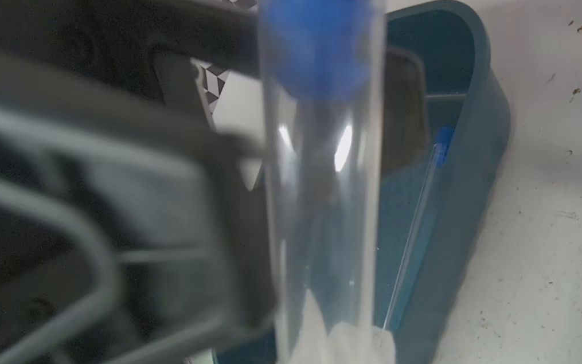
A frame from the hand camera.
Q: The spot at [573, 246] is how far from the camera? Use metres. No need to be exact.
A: 0.18
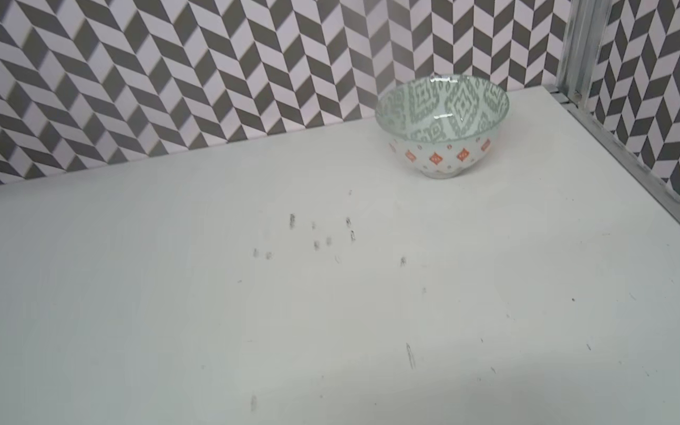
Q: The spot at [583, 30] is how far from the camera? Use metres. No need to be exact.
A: 0.40
